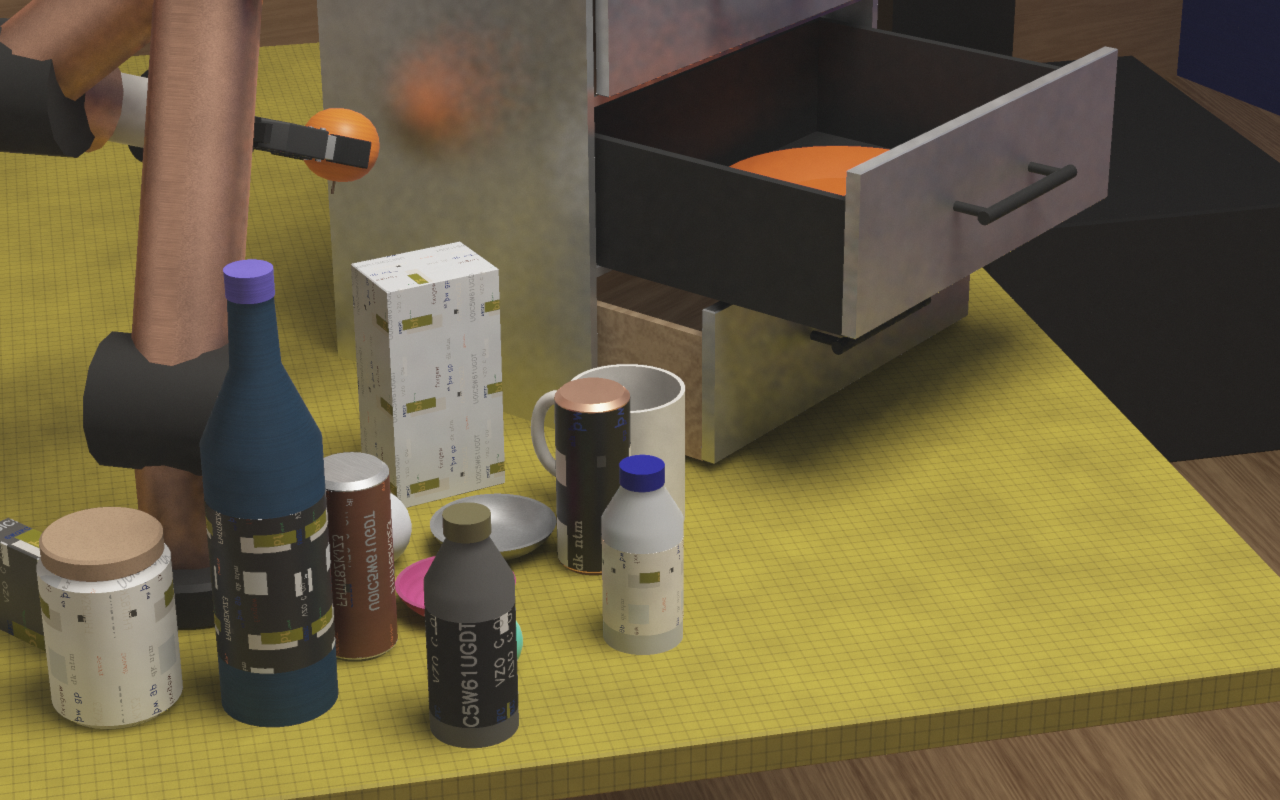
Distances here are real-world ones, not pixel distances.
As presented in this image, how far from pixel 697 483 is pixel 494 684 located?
0.39 meters

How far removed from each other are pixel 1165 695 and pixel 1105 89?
1.860 feet

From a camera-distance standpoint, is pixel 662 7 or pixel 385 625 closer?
pixel 385 625

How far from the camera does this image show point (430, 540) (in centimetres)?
189.3

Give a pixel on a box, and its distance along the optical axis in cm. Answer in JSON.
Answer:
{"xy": [430, 370], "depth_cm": 190.5}

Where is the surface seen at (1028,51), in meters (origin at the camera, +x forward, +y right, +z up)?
(5.335, 0.799, 0.717)

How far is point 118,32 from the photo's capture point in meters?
1.75

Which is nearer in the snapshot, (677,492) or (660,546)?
(660,546)

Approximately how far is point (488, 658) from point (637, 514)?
15.6 cm

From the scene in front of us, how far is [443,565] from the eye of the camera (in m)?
1.60

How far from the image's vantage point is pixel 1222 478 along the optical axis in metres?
3.81

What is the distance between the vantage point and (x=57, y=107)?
5.848 ft

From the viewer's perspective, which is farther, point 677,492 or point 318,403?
point 318,403

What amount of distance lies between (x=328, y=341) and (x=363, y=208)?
0.519ft

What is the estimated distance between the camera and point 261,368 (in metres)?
1.58

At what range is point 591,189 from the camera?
6.417 ft

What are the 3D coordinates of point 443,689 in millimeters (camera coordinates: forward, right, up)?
(1625, -123, -181)

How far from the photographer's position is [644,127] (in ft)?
6.78
